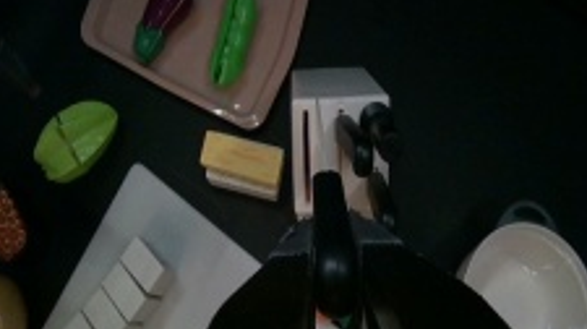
If I'm looking through this camera, how far away is the yellow block at column 259, row 163? Use millimetres. -> 393 mm.
Checking: how far is the pea pod at column 230, row 50 from the yellow block at column 259, row 163? Use millimetres. -> 96 mm.
The yellow block at column 259, row 163, length end to end? Use millimetres. -> 78 mm.
